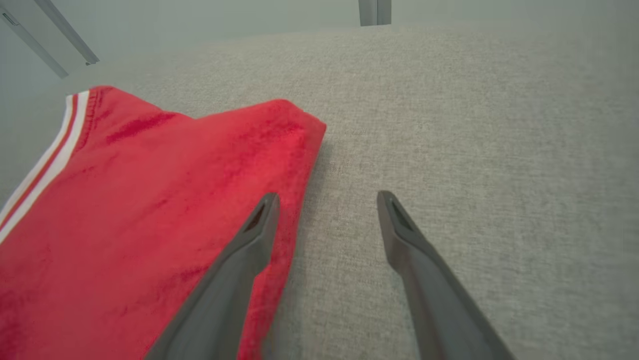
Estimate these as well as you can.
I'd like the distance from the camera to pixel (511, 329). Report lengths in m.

0.089

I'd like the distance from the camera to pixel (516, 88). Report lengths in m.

0.164

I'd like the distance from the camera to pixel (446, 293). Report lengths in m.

0.064

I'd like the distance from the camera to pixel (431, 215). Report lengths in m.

0.120

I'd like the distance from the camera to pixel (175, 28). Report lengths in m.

0.696

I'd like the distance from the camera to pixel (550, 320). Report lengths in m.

0.088

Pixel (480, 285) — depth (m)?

0.099

